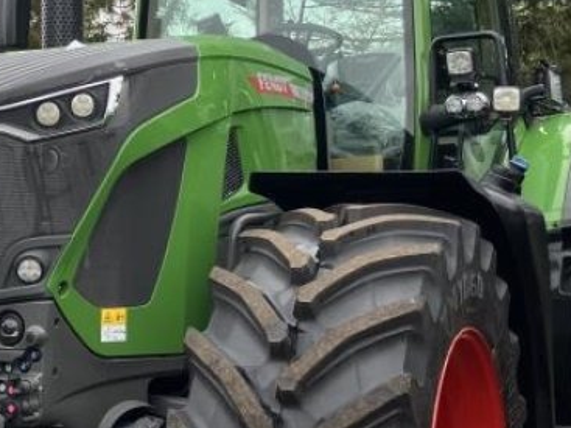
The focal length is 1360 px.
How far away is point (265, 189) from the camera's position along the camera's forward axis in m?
4.06

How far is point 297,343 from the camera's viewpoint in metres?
3.32

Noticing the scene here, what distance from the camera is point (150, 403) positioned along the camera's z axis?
3.75m

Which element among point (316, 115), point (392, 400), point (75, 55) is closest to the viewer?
point (392, 400)

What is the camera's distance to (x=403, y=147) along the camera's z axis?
477 cm

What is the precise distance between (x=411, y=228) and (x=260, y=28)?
145 centimetres

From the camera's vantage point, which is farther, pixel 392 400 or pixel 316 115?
pixel 316 115

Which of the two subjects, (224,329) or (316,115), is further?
(316,115)

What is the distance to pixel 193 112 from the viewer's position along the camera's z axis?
3.89 metres

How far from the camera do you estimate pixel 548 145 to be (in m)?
5.70

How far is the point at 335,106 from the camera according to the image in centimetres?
476

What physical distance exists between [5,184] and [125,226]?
353 mm

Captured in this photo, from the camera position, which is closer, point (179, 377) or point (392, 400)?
point (392, 400)

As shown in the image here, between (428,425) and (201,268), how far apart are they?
858mm

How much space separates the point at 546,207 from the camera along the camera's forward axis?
5.32 metres

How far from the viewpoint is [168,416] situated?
129 inches

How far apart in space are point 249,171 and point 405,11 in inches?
40.3

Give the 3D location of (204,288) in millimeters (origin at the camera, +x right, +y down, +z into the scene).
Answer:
(-233, 215, 3919)

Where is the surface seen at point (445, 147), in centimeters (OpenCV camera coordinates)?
(57, -24, 493)

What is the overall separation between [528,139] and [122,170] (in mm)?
2559

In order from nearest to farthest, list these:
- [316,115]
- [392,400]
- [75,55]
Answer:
[392,400], [75,55], [316,115]

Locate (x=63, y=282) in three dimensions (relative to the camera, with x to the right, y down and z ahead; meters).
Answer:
(-0.59, 0.18, 3.60)

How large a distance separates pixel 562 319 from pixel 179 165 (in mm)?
1847
